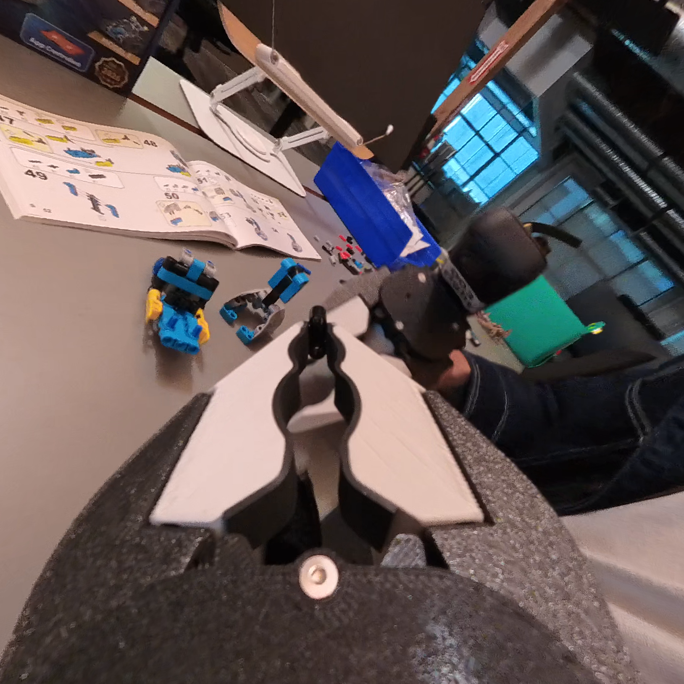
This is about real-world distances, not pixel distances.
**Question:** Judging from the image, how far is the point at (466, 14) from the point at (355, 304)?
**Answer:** ~0.666 meters

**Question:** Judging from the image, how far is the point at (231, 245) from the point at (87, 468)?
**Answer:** ~0.261 meters

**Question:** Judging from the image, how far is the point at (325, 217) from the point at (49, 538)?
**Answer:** ~0.643 meters

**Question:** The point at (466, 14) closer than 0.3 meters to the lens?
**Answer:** Nope

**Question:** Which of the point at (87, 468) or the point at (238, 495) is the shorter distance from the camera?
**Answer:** The point at (238, 495)

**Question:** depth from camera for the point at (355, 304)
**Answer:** ~0.243 meters

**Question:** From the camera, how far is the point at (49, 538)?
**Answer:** ~0.129 meters

